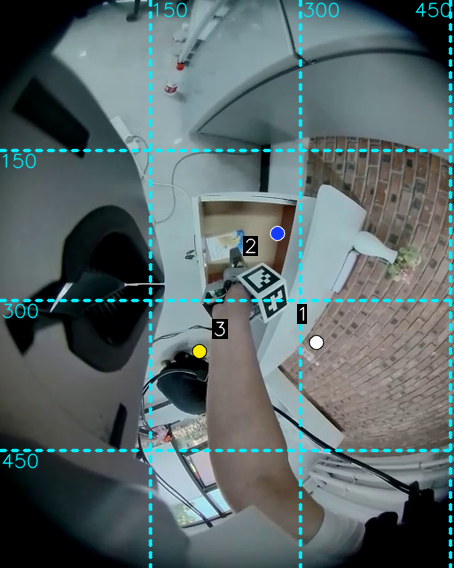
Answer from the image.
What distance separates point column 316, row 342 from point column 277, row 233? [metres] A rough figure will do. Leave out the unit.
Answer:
1.10
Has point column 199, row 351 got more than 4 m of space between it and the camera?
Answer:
no
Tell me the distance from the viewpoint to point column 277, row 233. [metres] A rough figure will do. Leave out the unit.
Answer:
0.50
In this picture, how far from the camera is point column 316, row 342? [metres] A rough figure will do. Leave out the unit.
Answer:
1.06
